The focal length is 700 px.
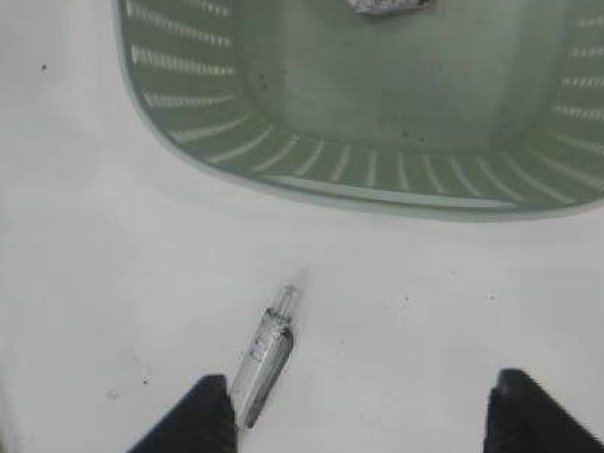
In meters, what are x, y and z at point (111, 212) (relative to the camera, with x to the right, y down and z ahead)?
(-0.075, -0.006, 0.286)

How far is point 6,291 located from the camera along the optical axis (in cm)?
29.4

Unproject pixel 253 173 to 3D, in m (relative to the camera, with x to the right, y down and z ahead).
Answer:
(-0.013, -0.014, 0.191)

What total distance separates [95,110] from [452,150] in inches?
5.43

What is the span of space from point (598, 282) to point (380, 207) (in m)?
0.135

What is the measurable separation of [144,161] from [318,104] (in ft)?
0.236

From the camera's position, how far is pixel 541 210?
0.177m

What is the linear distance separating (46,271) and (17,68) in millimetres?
79

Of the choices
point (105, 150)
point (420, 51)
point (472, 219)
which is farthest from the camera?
point (105, 150)

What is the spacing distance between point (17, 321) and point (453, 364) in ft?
0.578

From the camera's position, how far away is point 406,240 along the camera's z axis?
0.906 feet

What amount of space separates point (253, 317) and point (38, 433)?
0.102 metres

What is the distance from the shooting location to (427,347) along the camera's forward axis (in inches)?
11.03

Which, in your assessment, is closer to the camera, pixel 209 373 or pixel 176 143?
pixel 176 143

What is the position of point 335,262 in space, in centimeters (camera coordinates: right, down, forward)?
(1.3, 1.4, 28.0)

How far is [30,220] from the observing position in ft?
0.950

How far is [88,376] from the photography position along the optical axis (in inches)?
11.63

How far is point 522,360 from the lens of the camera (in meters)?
0.277

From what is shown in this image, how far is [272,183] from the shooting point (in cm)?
18.5

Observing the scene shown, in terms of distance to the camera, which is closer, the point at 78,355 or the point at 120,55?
the point at 120,55

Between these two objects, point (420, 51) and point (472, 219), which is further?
point (420, 51)

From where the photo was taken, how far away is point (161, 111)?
0.635 feet

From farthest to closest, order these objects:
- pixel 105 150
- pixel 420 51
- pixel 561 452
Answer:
1. pixel 105 150
2. pixel 420 51
3. pixel 561 452
